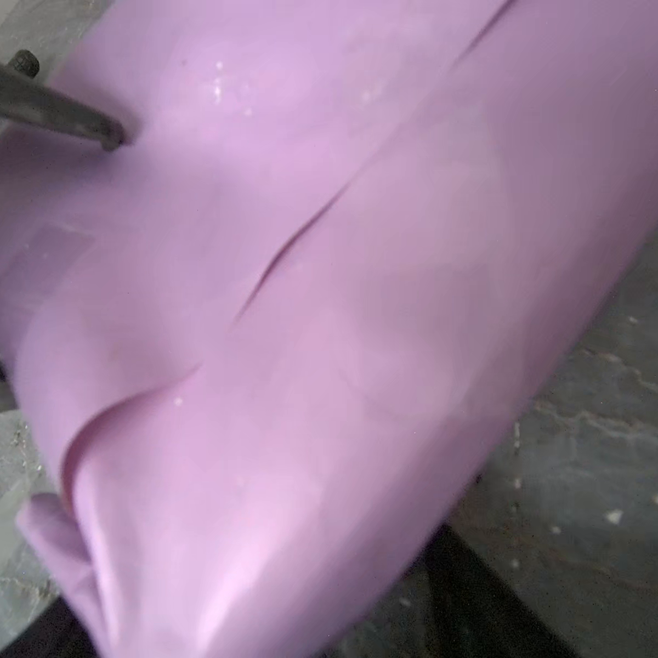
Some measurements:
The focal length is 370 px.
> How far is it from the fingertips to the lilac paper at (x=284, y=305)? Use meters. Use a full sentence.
Distance from the claw tips to the lilac paper at (x=284, y=305) is estimated at 0.067 meters.
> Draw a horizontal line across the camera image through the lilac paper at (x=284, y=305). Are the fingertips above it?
No.
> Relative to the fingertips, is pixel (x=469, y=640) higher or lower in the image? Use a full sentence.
In the image, pixel (x=469, y=640) appears lower than the fingertips.
